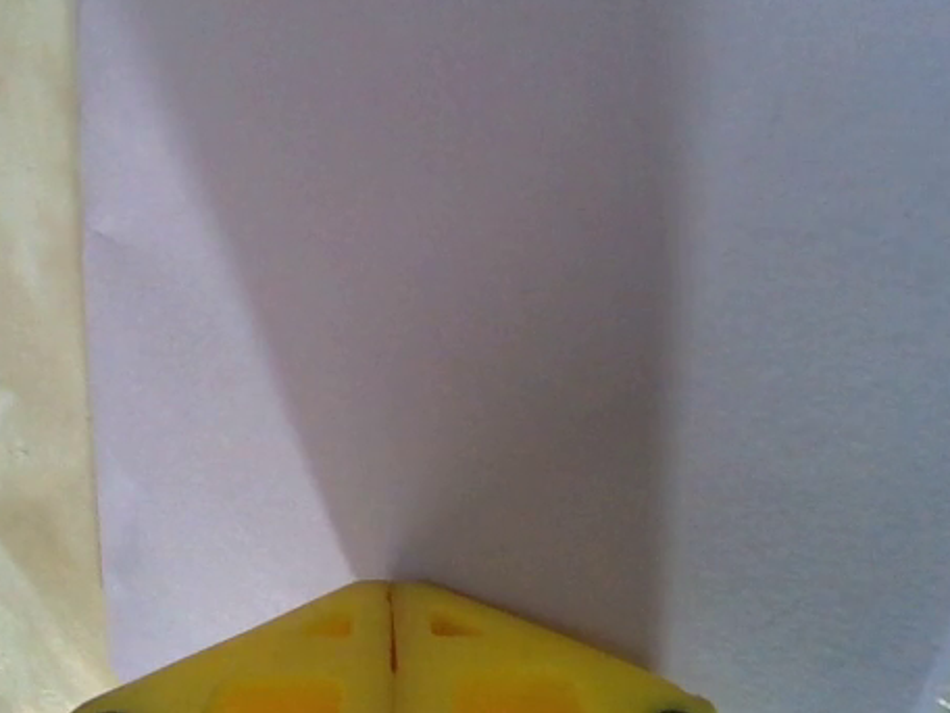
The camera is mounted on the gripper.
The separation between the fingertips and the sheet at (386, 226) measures 1.8 in.
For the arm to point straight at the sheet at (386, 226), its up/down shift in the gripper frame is 1.8 in up.
